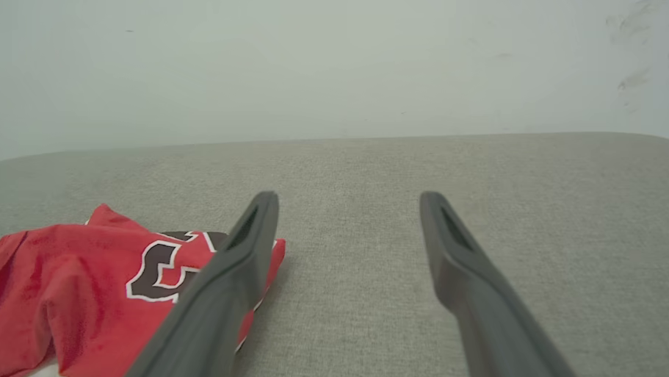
Weighing the point at [512, 226] against the point at [138, 211] for camera distance, the nearer is the point at [512, 226].
Between the point at [346, 342] and the point at [512, 226], the distance is 16.8 centimeters.
Straight-line distance, the point at [305, 122] to the point at [200, 361]: 63.8 centimeters.
